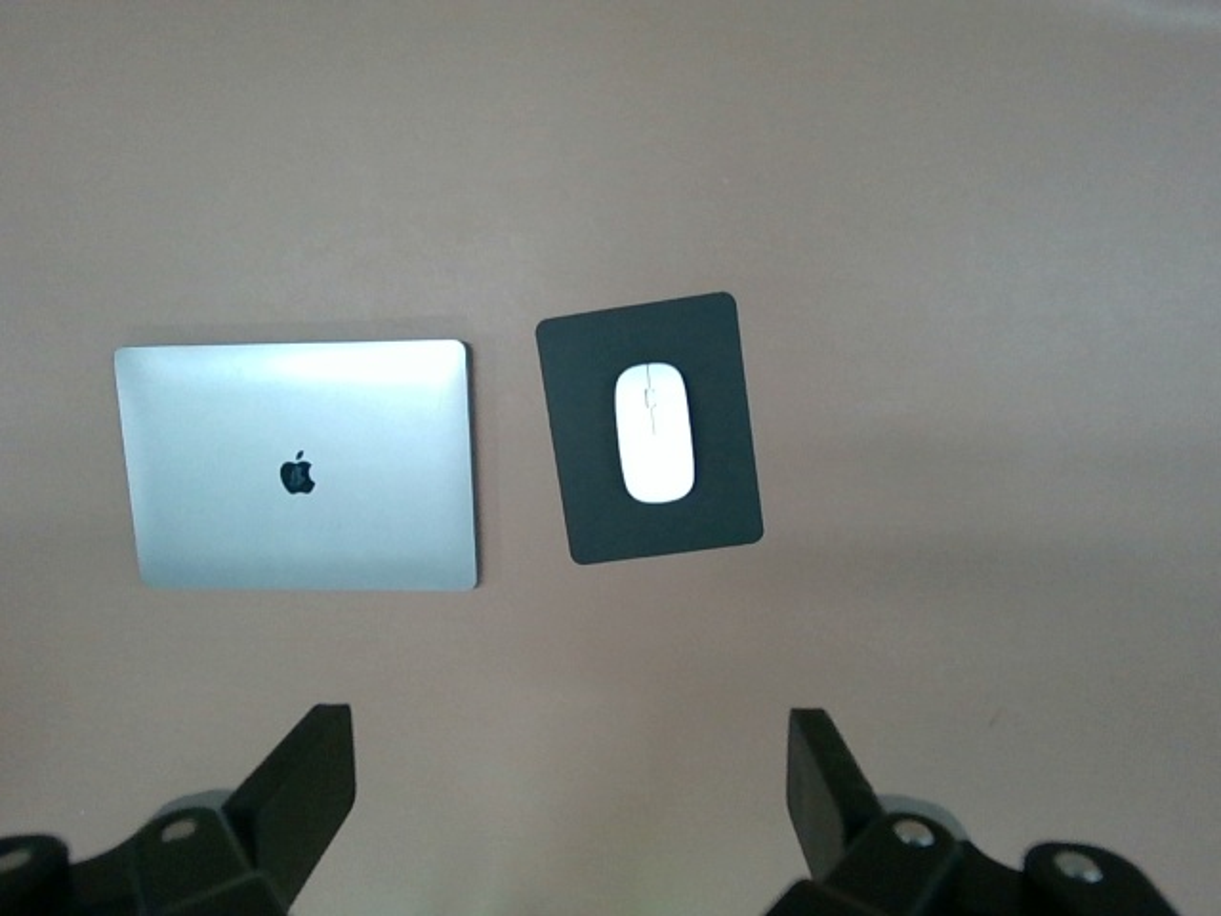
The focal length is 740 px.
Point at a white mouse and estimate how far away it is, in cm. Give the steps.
Location: (651, 392)
Endpoints: (646, 365), (661, 502)
Size in the image = sqrt((661 - 646)^2 + (502 - 365)^2) = 138 px
Real size ≈ 11.1 cm
Distance = focal length * real size / size in the image = 740 * 11.1 / 138 = 59.5 cm
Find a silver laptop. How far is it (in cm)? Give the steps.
Location: (294, 466)
Endpoints: (129, 471), (470, 464)
Size in the image = sqrt((470 - 129)^2 + (471 - 464)^2) = 341 px
Real size ≈ 30.3 cm
Distance = focal length * real size / size in the image = 740 * 30.3 / 341 = 65.8 cm
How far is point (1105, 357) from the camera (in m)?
0.587
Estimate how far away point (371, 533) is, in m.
0.633
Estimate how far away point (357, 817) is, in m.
0.679
